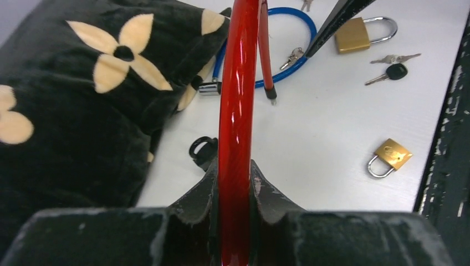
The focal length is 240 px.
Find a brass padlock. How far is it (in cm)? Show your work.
Location: (351, 35)
Opposite edges: (335, 38), (397, 27)
Size in pixels = sqrt((397 - 335)^2 + (38 - 27)^2) = 63 px
Actual size: about 10.2 cm
Depth = focal length * actual size / size in pixels = 240 * 10.2 / 63 = 38.9 cm
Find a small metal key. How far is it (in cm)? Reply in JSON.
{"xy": [397, 71], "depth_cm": 37.8}
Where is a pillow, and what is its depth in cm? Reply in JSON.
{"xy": [105, 59], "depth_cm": 36.2}
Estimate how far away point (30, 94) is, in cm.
32.2
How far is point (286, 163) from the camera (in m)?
0.382
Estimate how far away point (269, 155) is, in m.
0.395
